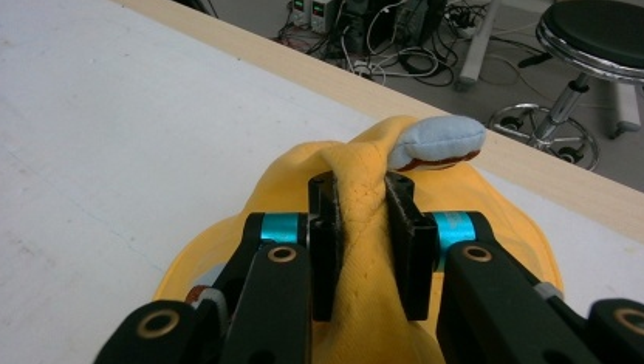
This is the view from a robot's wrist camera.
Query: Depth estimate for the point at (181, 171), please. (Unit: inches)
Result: 10.2 inches
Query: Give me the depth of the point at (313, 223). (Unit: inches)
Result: 3.1 inches
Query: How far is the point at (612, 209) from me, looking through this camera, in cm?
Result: 26.2 centimeters
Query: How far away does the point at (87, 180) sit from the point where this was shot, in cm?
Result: 25.2 centimeters
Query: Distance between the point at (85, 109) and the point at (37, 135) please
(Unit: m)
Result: 0.042 meters
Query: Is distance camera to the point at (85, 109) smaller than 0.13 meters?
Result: Nope
